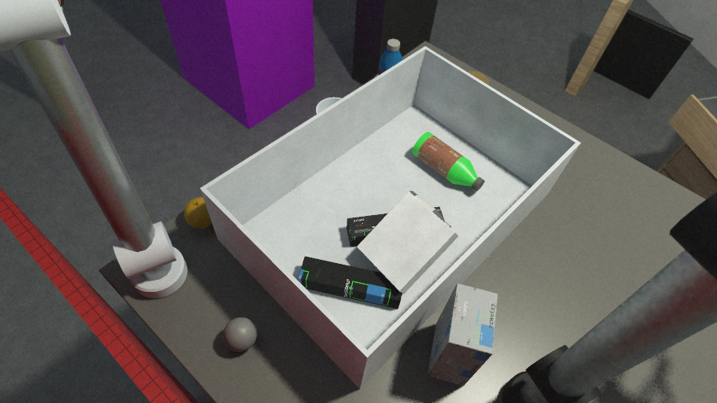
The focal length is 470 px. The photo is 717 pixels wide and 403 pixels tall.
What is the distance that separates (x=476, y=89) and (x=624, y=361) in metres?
0.682

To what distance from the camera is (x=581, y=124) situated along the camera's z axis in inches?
101.32

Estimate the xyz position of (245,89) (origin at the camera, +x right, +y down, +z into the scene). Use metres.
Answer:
(-0.530, -0.526, 2.205)

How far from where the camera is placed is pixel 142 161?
7.374ft

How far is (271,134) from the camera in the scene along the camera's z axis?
2395mm

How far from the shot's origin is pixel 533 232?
996mm

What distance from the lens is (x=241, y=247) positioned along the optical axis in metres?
0.830

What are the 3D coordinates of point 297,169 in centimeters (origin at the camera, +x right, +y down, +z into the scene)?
(-12.8, -6.6, 98.3)

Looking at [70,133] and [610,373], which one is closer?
[610,373]

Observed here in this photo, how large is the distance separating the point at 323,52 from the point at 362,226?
6.915ft

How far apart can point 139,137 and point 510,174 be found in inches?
75.64

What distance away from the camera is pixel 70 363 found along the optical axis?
1692 mm

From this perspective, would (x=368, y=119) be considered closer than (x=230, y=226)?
No

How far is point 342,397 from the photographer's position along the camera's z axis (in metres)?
0.782

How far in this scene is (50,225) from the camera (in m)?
2.016

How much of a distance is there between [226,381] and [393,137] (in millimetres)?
644

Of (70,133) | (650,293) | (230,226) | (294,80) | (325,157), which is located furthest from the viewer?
(294,80)
